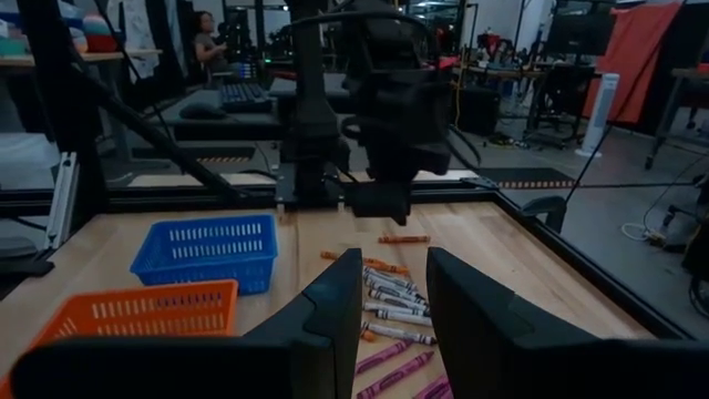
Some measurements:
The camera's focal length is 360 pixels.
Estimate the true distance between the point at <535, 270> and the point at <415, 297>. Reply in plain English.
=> About 19.4cm apart.
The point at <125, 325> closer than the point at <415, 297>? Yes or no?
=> yes
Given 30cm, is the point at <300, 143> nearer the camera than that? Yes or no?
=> no
